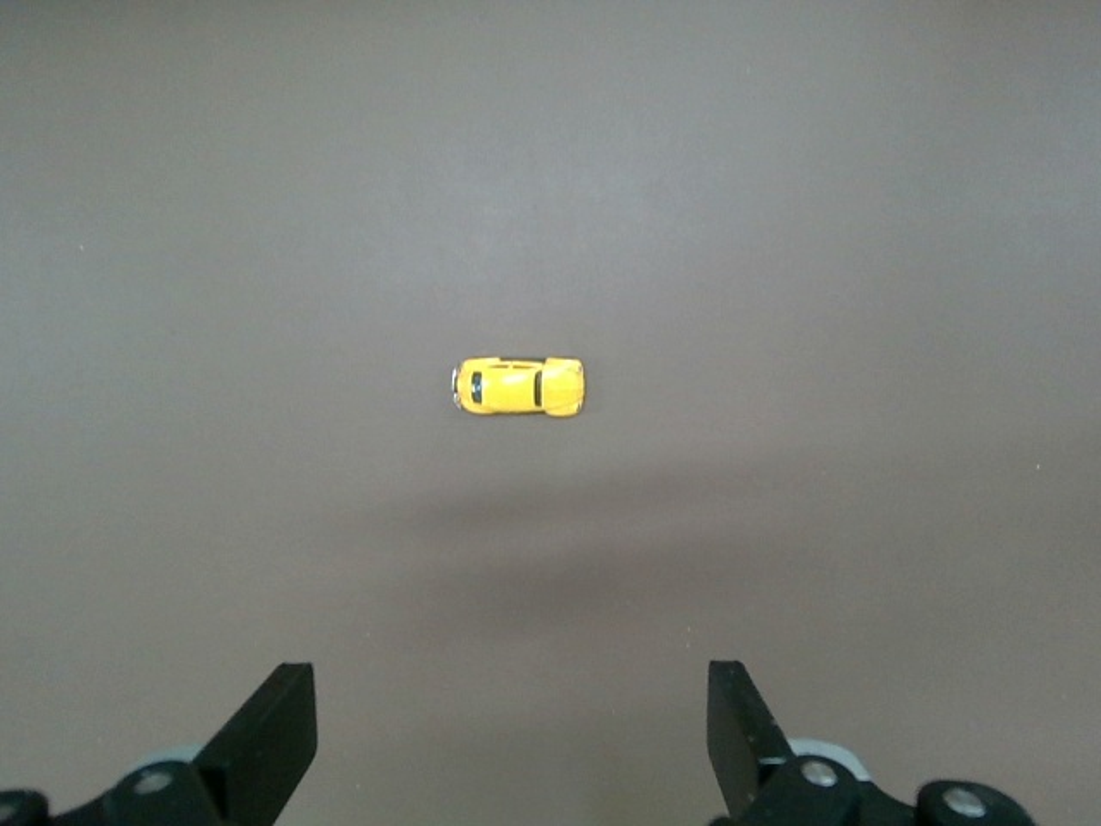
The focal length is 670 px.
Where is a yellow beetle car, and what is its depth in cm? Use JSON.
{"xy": [491, 386], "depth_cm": 54.2}
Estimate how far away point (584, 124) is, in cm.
53.7
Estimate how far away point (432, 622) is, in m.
0.597
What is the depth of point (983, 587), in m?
0.595
